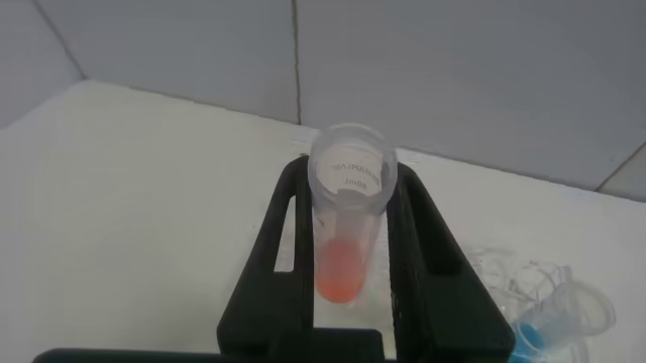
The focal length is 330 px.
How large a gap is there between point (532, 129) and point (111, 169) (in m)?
0.52

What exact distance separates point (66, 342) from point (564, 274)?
48.2 cm

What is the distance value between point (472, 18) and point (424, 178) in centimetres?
18.6

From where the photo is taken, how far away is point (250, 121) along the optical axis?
1.589 feet

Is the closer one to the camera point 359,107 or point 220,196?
point 220,196

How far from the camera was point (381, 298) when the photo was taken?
308 mm

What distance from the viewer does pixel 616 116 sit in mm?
339

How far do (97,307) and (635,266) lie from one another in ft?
1.79

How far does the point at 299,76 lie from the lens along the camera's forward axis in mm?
420

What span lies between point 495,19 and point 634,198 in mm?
297

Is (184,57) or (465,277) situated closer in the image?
(465,277)

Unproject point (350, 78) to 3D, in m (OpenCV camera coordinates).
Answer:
(0.037, -0.131, 0.400)

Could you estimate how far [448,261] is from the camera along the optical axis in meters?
0.08

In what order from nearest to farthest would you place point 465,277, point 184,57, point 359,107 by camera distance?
point 465,277
point 359,107
point 184,57

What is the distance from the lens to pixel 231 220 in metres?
0.37

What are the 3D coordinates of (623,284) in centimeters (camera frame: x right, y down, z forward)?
(30.6, 10.1, 32.8)

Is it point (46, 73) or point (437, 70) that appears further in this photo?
point (46, 73)

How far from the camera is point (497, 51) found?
0.33 metres

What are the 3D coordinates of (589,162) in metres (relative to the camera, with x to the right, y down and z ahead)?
(0.320, -0.027, 0.386)

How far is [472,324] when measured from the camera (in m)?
0.07

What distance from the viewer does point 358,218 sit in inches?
4.40

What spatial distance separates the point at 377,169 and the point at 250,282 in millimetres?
61

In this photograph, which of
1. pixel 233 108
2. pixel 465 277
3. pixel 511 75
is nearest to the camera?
pixel 465 277
